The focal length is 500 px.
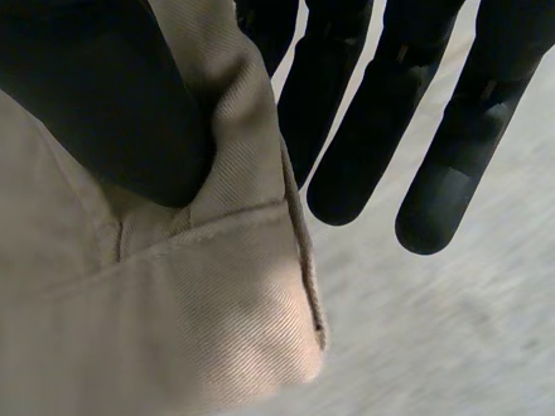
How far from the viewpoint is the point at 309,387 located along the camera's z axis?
63.0 centimetres

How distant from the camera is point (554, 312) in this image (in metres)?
0.61

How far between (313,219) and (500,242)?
0.807 feet

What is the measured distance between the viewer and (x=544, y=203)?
653 millimetres

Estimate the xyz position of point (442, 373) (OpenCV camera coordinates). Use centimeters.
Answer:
(20.6, 20.8, 61.2)

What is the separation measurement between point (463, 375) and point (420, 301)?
10.3 cm

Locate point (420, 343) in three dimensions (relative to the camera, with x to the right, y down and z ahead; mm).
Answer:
(183, 173, 626)

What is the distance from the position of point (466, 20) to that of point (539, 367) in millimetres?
490

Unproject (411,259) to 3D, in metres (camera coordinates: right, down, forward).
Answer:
(0.177, 0.068, 0.656)

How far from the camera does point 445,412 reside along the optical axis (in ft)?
1.97

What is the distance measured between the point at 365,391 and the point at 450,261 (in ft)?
0.66

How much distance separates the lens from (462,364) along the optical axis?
0.61 meters

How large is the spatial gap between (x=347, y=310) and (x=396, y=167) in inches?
8.25

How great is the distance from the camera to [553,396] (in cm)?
58.9

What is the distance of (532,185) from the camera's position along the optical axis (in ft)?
2.17

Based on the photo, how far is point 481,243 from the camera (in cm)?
65.0

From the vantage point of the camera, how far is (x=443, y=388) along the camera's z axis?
60.7 centimetres
